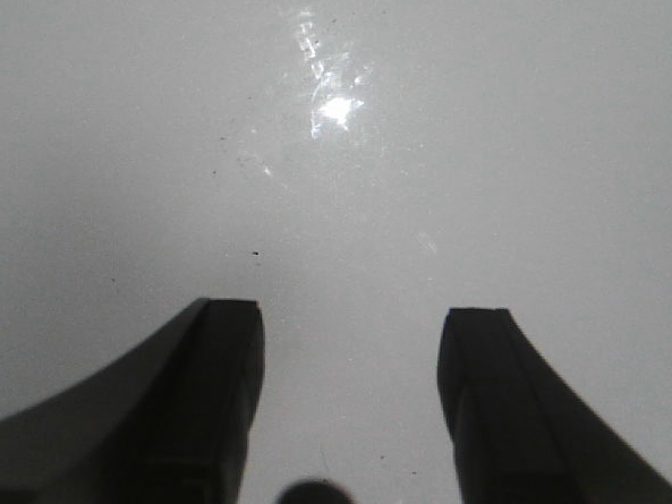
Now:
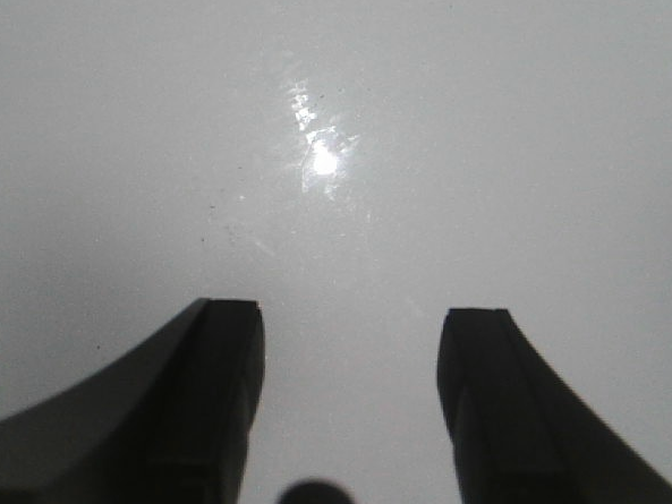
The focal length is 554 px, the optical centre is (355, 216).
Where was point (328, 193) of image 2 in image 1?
[342, 123]
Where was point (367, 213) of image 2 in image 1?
[382, 144]
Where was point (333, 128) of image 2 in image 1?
[346, 55]
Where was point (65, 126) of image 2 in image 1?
[68, 54]
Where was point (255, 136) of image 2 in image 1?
[265, 64]
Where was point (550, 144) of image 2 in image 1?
[575, 70]
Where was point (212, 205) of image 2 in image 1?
[222, 137]
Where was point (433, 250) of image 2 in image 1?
[450, 182]
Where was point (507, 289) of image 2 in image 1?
[525, 221]
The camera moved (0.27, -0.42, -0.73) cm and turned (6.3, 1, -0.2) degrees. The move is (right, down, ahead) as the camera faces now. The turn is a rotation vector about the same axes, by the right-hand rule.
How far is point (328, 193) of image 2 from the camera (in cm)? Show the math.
Match in image 1: (342, 123)
Lens distortion: small
With the camera's turn undone = (342, 123) rotated by (-6.3, -1, 0.2) degrees = (333, 185)
Disparity in y = 185 - 193 = -8 px, too small to triangulate
Depth ≈ 33.0 cm
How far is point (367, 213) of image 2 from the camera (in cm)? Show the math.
Match in image 1: (382, 144)
Lens distortion: small
With the camera's turn undone = (382, 144) rotated by (-6.3, -1, 0.2) degrees = (372, 205)
Disparity in y = 205 - 213 = -8 px, too small to triangulate
Depth ≈ 32.4 cm
